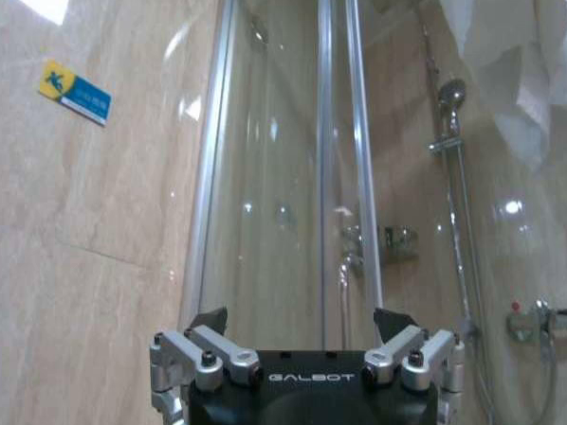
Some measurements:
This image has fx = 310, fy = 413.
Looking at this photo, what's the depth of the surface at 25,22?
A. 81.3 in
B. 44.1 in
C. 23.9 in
C. 23.9 in

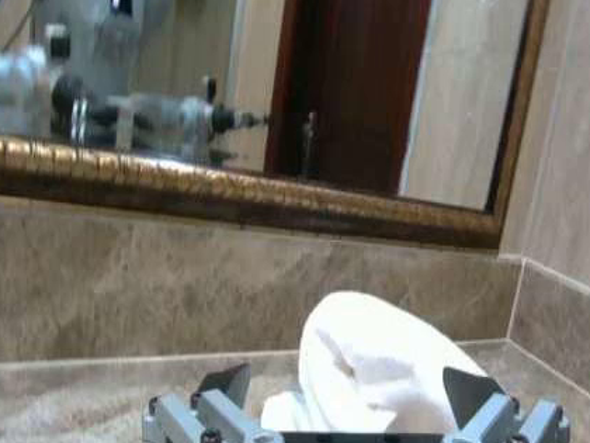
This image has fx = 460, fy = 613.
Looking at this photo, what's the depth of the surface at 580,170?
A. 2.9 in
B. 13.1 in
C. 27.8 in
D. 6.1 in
C. 27.8 in

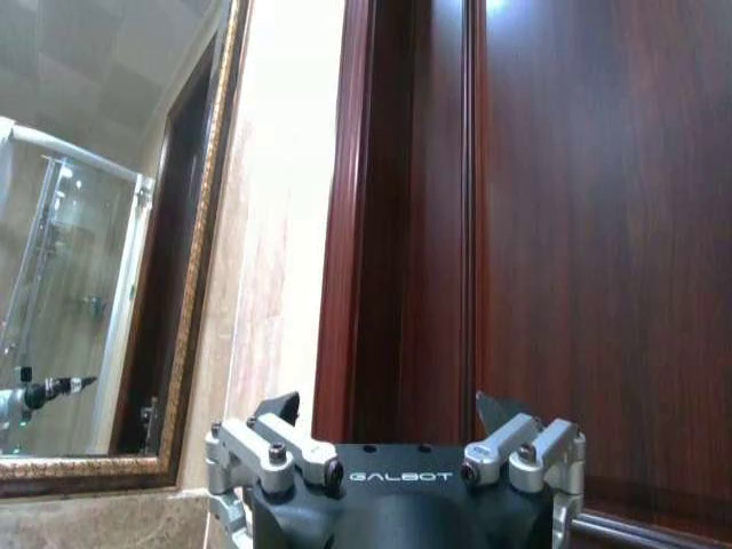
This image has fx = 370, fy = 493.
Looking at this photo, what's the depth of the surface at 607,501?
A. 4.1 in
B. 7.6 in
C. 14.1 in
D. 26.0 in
C. 14.1 in

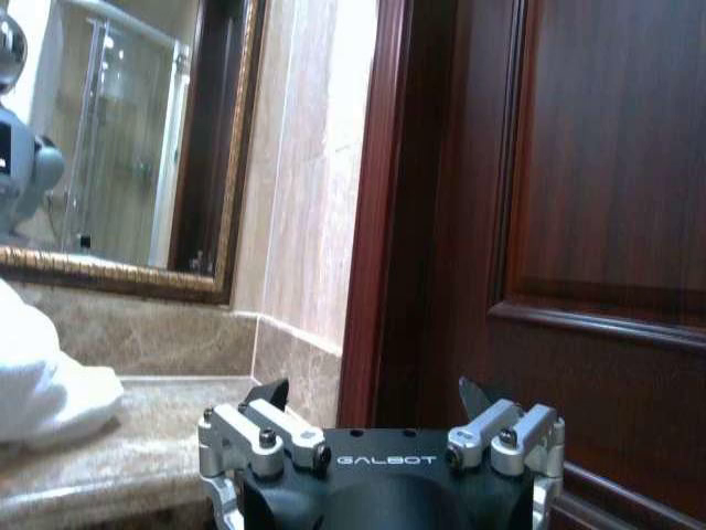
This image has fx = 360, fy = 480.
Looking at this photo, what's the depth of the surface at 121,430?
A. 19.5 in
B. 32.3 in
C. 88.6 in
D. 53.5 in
A. 19.5 in

